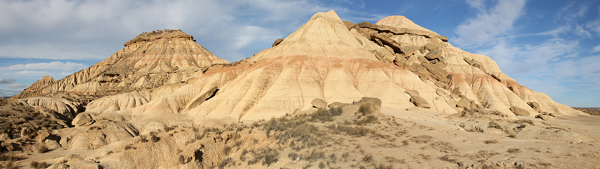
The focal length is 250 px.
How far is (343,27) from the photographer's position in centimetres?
5275

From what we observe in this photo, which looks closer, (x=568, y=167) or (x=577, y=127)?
(x=568, y=167)

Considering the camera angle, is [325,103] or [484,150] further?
[325,103]

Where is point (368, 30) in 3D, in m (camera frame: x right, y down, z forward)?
(17.00, -13.48, 61.78)

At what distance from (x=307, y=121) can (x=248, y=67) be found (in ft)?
66.9

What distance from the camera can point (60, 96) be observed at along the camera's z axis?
38688 mm

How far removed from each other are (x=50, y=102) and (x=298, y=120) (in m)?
33.2

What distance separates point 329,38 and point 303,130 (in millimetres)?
31804

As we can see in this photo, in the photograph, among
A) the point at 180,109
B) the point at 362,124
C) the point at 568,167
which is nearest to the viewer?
the point at 568,167

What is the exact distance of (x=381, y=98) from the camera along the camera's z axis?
32562mm

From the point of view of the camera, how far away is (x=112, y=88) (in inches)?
2350

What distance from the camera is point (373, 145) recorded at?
44.6ft

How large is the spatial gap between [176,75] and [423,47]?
60.3m

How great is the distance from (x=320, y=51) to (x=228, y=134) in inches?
1236

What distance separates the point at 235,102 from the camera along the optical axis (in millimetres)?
32750

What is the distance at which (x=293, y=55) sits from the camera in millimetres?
40375

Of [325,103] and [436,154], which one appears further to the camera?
[325,103]

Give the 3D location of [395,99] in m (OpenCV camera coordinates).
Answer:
(12.30, 1.98, 32.03)

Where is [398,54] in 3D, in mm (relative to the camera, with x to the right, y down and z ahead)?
(20528, -6162, 51812)

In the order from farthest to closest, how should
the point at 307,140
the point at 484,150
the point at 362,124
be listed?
1. the point at 362,124
2. the point at 307,140
3. the point at 484,150

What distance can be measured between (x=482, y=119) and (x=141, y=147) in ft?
79.8

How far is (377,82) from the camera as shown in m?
35.8

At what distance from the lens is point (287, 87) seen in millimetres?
33250
